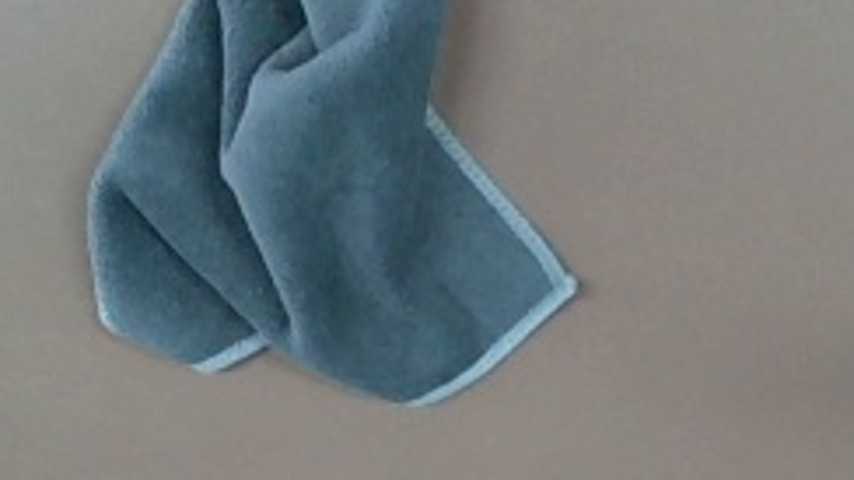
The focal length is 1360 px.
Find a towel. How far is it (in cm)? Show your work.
Pixel: (316, 183)
Endpoints: (163, 46), (558, 257)
Apparent size = √((558 − 163)² + (257 − 46)²) = 448 px
Actual size ≈ 17.0 cm
Depth = focal length × actual size / apparent size = 1360 × 17.0 / 448 = 51.6 cm
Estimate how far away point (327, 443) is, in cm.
55.6
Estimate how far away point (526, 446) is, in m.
0.554
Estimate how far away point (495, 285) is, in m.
0.536
